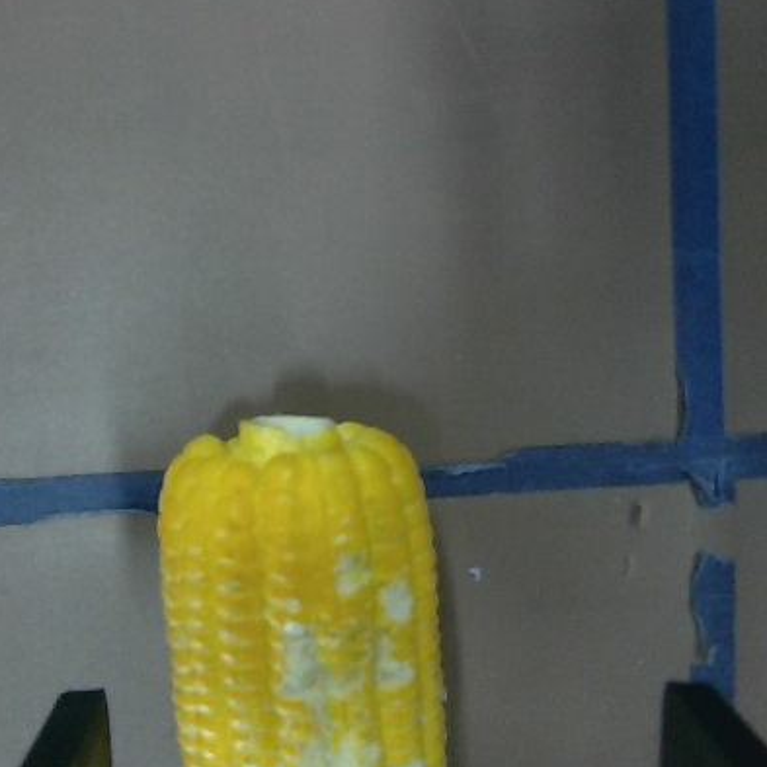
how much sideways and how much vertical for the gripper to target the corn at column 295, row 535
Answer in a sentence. Lining the jaws up with the corn at column 295, row 535 requires a translation of 0.014 meters to the left and 0.033 meters up.
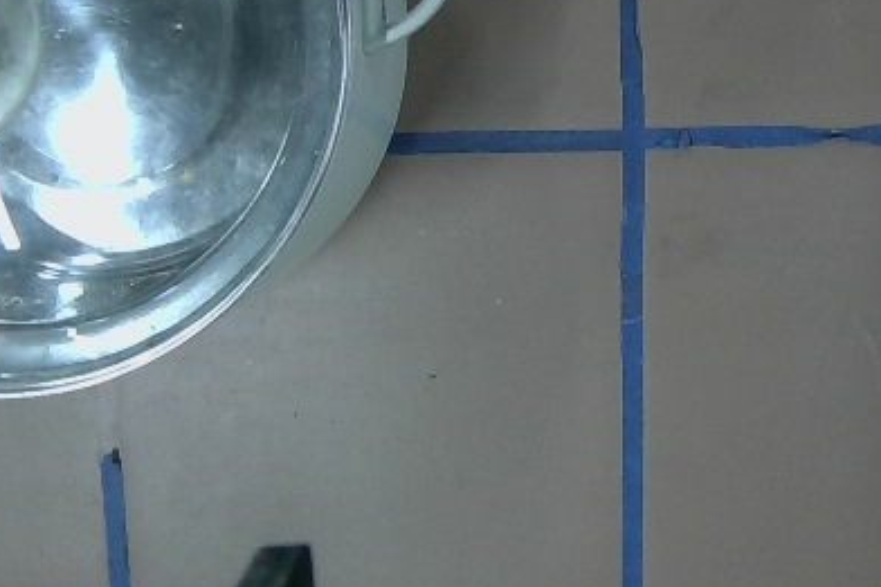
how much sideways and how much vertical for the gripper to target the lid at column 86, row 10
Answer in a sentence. Lining the jaws up with the lid at column 86, row 10 requires a translation of 0.189 meters to the left and 0.097 meters up.
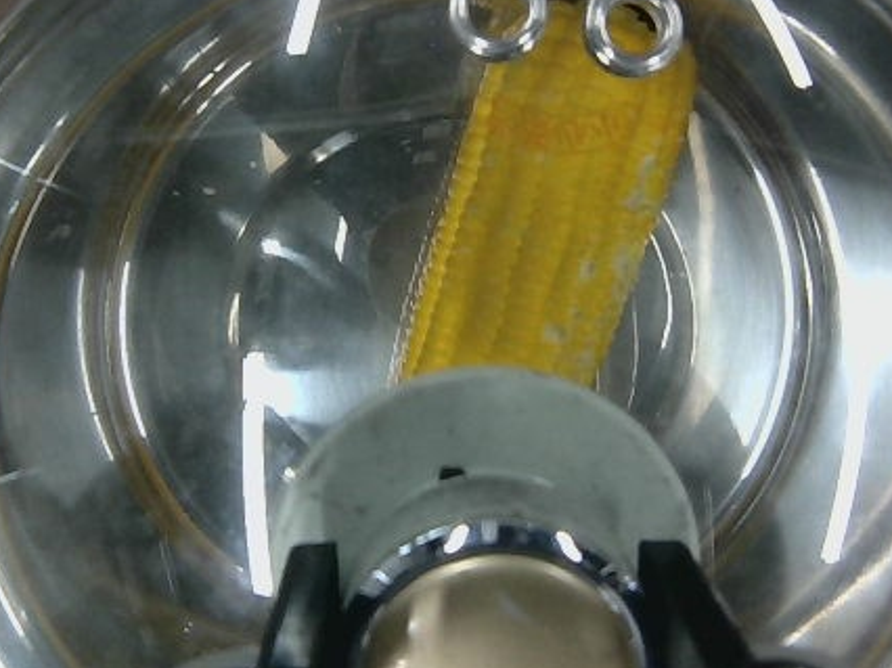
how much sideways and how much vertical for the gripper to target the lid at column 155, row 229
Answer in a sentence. Lining the jaws up with the lid at column 155, row 229 requires a translation of 0.076 meters to the left and 0.052 meters up.
